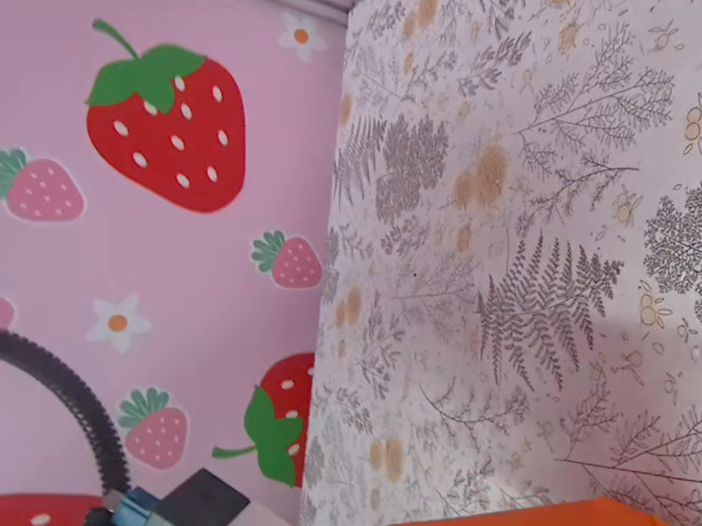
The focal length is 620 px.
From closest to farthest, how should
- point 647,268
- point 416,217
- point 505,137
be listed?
point 647,268 → point 505,137 → point 416,217

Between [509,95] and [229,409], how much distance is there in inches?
21.99

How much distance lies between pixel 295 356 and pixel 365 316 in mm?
229

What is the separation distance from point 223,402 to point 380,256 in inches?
12.46

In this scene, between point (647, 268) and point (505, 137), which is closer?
point (647, 268)

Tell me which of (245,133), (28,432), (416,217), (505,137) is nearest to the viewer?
(505,137)

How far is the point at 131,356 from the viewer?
2.703 feet

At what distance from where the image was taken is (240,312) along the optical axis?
33.96 inches

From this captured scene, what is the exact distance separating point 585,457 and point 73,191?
0.650m

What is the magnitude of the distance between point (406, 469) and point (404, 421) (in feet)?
0.128

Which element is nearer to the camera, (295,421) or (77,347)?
(77,347)

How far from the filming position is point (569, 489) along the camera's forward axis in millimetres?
360

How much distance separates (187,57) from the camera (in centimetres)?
84.1

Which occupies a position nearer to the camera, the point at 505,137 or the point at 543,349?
the point at 543,349

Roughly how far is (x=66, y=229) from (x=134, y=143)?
114 mm

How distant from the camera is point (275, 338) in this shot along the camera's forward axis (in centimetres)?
87.9

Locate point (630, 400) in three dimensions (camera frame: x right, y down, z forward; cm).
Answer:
(15.4, 7.2, 31.7)

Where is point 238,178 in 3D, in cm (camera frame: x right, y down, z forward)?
(-12.9, -10.1, 86.0)

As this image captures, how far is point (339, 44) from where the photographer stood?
90.6 cm

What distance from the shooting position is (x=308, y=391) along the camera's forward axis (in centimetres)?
89.5

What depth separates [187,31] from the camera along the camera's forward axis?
0.841 meters

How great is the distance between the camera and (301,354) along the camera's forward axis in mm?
892

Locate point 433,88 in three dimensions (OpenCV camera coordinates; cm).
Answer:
(8.0, -15.5, 58.6)
